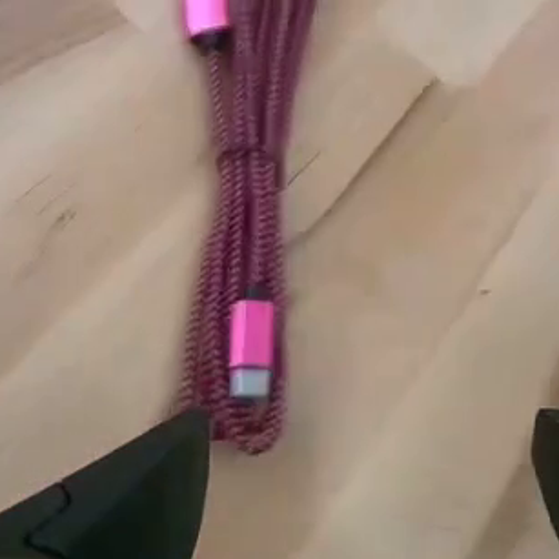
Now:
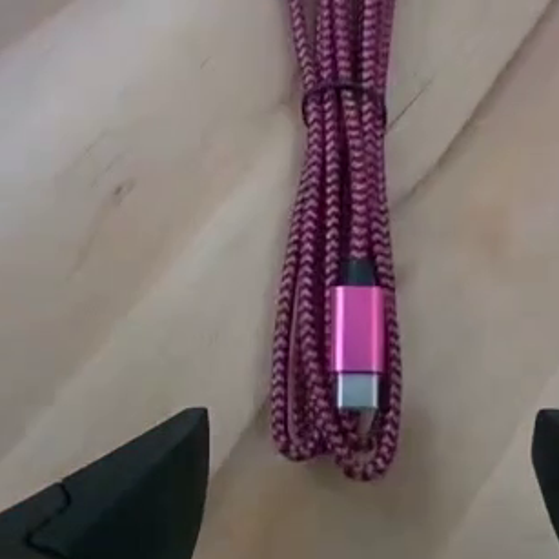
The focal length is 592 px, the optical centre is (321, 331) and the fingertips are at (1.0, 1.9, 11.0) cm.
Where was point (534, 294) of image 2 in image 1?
[399, 320]
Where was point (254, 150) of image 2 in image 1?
[174, 196]
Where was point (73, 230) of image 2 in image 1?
[21, 247]
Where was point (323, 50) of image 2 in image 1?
[237, 120]
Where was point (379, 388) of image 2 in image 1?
[270, 383]
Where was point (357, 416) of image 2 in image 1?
[252, 405]
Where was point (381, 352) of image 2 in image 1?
[272, 353]
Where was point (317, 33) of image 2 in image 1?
[234, 107]
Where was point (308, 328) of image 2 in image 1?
[214, 332]
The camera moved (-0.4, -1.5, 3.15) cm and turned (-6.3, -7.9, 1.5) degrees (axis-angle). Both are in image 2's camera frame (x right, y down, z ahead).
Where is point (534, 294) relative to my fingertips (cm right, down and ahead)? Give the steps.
In image 1: (399, 320)
Lens distortion: small
Without the rotation = (399, 320) rotated by (6.3, 7.9, -1.5) degrees = (484, 250)
Disparity in x = 484 - 534 = -50 px
Pixels from centre = 484 - 321 = 163 px
Depth = (focal length * move right - pixels from centre * move ahead) / disparity = (592 * (-0.4) - 163 * 3.15) / (-50) = (-236.8 - 513.45) / (-50) = -750.25 / (-50) = 15.0 cm
Right of the camera = (x - centre x) * depth / focal length = (534 - 321) * 15.0 / 592 = 5.4 cm
Down from the camera = (y - centre y) * depth / focal length = (294 - 331) * 15.0 / 592 = -0.9 cm
Offset = (right, down, depth) - fingertips = (5.4, -0.9, 15.0) - (1.0, 1.9, 11.0) = (4.4, -2.8, 4.0) cm
Between the fingers? no
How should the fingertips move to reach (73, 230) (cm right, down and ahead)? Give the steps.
In image 1: (21, 247)
Lens distortion: small
Without the rotation = (21, 247) rotated by (6.3, 7.9, -1.5) degrees = (110, 193)
Disparity in x = 110 - 73 = 37 px
Pixels from centre = 110 - 321 = -211 px
Depth = (focal length * move right - pixels from centre * move ahead) / disparity = (592 * (-0.4) - (-211) * 3.15) / 37 = (-236.8 - (-664.65)) / 37 = 427.85 / 37 = 11.6 cm
Right of the camera = (x - centre x) * depth / focal length = (73 - 321) * 11.6 / 592 = -4.9 cm
Down from the camera = (y - centre y) * depth / focal length = (230 - 331) * 11.6 / 592 = -2.0 cm
Offset = (right, down, depth) - fingertips = (-4.9, -2.0, 11.6) - (1.0, 1.9, 11.0) = (-5.9, -3.9, 0.6) cm
Between the fingers? no
